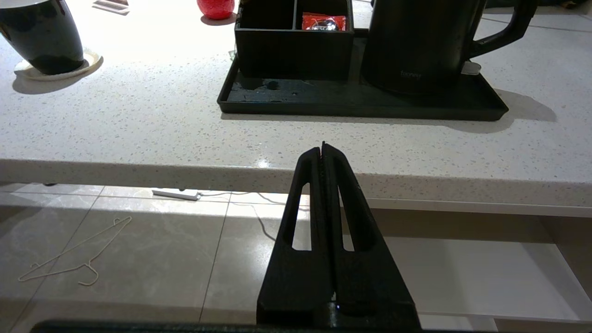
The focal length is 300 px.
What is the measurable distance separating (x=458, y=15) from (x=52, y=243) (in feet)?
5.049

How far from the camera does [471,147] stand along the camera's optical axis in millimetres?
321

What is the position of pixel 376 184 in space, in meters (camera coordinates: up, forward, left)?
(-0.015, 0.302, -0.080)

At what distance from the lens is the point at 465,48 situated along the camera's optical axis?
0.360m

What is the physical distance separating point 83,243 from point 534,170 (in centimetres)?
145.2

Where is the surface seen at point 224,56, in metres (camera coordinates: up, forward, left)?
(0.169, 0.445, 0.110)

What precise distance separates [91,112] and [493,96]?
0.506m

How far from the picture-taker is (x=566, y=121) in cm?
36.1

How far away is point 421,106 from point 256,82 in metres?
0.215

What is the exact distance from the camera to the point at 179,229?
121.6cm

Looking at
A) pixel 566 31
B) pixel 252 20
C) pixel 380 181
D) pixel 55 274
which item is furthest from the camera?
pixel 55 274

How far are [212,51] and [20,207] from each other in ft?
4.693

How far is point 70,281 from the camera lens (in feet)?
3.592

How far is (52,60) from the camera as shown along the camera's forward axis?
1.372 feet

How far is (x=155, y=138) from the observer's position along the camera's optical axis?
0.324 m

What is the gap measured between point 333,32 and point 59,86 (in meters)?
0.375

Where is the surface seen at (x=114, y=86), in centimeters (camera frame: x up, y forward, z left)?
(11.1, 39.6, 24.6)

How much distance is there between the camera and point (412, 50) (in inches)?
13.94

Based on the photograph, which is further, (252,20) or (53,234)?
(53,234)

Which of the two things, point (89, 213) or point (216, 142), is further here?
point (89, 213)

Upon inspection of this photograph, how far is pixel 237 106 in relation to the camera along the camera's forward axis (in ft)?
1.145

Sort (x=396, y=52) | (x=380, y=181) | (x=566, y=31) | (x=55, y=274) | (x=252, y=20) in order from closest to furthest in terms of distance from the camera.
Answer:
(x=380, y=181) < (x=396, y=52) < (x=252, y=20) < (x=566, y=31) < (x=55, y=274)

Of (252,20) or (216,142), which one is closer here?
(216,142)
